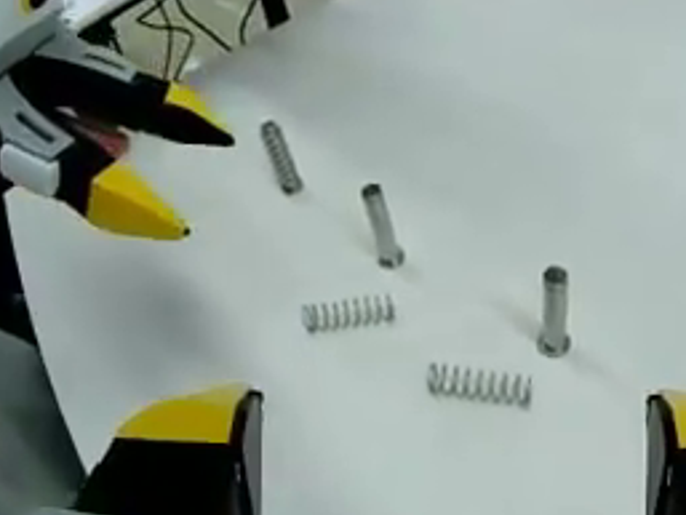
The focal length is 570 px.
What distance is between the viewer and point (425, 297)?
12.60 inches

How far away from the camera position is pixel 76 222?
46.2 centimetres

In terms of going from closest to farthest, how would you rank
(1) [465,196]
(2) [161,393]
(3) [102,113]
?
1. (3) [102,113]
2. (2) [161,393]
3. (1) [465,196]

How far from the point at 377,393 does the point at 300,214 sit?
15.6cm

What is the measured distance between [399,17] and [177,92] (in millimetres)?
366

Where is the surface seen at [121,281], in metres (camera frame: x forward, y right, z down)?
(0.393, -0.163, 0.022)

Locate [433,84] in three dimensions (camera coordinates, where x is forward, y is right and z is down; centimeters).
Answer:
(47.2, 7.8, -15.1)

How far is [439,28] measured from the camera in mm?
545

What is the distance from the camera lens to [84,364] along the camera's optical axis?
0.348m

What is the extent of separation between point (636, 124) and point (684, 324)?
18.2 cm

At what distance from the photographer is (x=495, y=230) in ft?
1.115

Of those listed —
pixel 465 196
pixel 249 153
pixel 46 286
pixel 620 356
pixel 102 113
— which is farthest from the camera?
pixel 249 153

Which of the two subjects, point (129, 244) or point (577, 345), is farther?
point (129, 244)

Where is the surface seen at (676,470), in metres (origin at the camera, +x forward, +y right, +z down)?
(0.069, 0.047, 0.034)

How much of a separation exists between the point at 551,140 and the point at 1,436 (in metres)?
0.417

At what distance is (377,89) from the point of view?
1.600 ft

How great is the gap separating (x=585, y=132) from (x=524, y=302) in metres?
0.162

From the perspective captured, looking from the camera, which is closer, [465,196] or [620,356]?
[620,356]

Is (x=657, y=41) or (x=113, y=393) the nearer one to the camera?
(x=113, y=393)

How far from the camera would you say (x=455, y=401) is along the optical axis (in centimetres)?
27.2

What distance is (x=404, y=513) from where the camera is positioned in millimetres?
240

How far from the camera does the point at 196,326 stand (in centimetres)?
34.9

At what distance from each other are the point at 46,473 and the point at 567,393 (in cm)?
28.9
